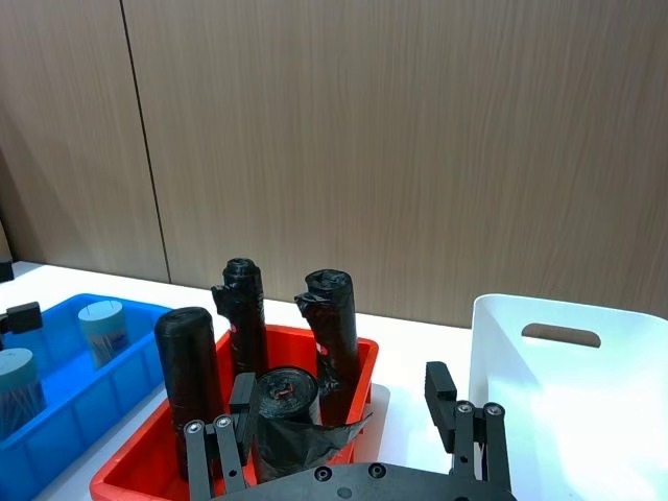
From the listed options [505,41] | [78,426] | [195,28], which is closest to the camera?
[78,426]

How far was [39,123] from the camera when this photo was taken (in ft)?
2.316

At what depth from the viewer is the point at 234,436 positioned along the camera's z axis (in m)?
0.130

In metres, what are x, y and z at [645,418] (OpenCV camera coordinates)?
(0.321, 0.171, 0.417)

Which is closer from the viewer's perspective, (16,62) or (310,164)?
(310,164)

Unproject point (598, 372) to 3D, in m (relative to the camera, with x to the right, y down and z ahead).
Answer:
(0.293, 0.133, 0.447)

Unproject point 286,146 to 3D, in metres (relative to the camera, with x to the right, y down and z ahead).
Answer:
(-0.066, -0.152, 0.599)

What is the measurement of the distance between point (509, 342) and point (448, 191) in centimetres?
20.7

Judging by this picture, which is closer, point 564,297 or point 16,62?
point 564,297

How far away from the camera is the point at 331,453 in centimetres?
24.3

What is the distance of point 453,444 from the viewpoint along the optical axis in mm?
131

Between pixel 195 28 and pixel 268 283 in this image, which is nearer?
pixel 195 28

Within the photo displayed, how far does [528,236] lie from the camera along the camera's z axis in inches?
21.18

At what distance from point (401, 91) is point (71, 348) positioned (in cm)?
55.4

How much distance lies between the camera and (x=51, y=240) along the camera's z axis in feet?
2.647

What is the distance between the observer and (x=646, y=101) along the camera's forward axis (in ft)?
1.467

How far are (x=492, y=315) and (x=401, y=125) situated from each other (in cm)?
26.5

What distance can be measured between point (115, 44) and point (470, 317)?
67.0 centimetres

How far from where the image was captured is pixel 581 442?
409 millimetres

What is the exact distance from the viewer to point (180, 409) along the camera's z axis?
33.9cm

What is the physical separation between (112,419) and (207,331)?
0.670ft

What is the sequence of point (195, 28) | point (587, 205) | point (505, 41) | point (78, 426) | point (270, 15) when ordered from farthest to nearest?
point (195, 28) → point (270, 15) → point (587, 205) → point (505, 41) → point (78, 426)

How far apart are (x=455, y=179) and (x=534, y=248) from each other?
14.0 cm
